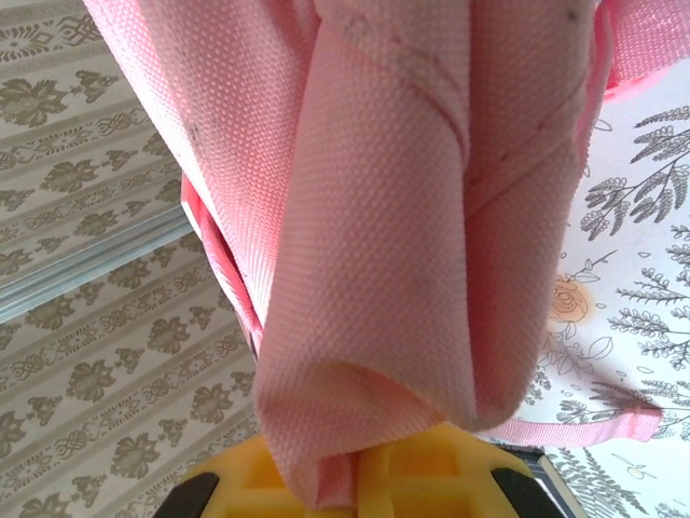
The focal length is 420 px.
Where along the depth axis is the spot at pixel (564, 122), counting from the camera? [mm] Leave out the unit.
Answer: 60
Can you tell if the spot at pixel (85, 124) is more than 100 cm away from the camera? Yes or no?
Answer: No
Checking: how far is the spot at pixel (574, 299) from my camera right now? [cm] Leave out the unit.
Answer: 21.3
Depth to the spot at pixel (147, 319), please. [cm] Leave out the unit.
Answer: 73.8
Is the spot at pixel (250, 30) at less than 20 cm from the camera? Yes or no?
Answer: Yes
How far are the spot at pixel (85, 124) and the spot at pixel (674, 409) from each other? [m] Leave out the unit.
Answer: 0.599
